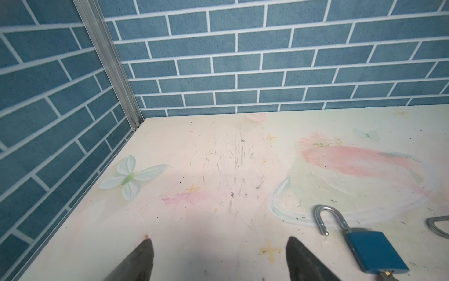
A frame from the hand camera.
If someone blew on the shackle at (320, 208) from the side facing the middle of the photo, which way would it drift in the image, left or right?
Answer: Right
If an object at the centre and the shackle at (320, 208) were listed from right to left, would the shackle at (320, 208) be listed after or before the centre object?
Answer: Before
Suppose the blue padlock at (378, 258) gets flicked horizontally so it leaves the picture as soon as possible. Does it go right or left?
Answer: Right
